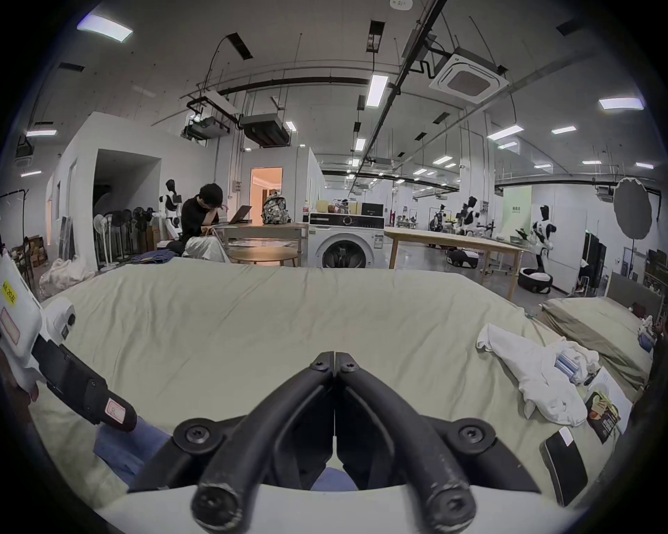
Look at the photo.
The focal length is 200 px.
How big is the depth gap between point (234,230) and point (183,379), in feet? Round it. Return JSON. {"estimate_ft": 4}
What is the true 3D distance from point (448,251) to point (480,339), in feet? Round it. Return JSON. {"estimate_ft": 14}
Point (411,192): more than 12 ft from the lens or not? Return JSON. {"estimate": true}
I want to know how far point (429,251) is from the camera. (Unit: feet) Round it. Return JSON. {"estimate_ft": 19}
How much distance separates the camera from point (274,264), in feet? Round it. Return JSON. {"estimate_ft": 6}
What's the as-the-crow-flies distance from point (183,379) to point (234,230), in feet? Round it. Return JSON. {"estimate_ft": 5}
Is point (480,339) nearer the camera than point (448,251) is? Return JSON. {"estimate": true}
